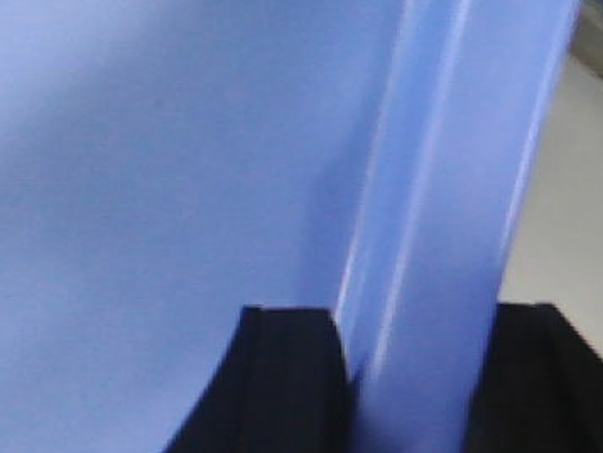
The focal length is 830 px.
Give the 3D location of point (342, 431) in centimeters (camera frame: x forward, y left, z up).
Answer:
(9.8, -0.5, -2.3)

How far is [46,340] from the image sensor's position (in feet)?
0.582

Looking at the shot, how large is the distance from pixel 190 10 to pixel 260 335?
0.080 meters

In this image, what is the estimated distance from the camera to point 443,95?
0.343ft

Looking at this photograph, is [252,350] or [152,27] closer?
[252,350]

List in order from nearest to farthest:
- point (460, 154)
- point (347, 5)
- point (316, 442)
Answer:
point (316, 442), point (460, 154), point (347, 5)

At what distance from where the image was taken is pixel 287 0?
0.518ft

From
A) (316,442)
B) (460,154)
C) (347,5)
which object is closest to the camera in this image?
(316,442)

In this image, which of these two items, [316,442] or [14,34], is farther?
[14,34]

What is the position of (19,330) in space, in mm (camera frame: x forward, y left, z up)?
(178, 56, -20)

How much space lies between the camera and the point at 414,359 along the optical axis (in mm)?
98

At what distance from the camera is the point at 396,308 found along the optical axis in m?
0.099

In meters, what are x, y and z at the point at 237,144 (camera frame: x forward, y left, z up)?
(0.165, 0.013, 0.016)

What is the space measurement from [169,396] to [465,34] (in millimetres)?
107

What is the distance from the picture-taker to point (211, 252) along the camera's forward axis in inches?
6.74

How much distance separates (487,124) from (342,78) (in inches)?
2.46

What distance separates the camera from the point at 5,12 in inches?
6.45

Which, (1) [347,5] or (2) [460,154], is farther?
(1) [347,5]

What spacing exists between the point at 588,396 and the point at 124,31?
11.3cm

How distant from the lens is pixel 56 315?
17.7cm

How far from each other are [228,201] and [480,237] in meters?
0.075

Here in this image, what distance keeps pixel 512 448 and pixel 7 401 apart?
0.126 meters

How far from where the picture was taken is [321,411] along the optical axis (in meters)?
0.088
